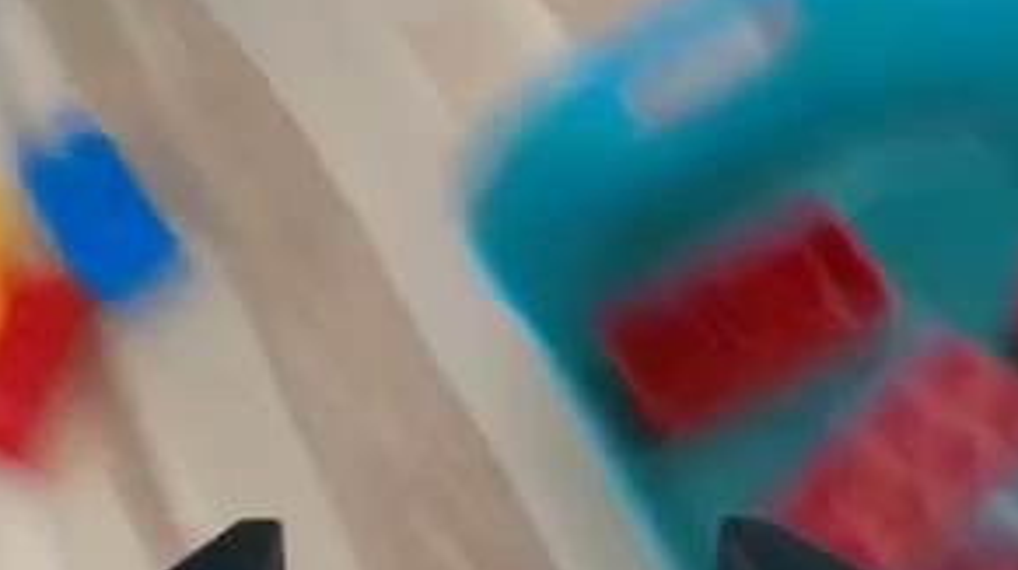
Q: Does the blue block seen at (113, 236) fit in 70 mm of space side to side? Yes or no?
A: Yes
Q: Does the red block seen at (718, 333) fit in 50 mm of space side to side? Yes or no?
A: Yes
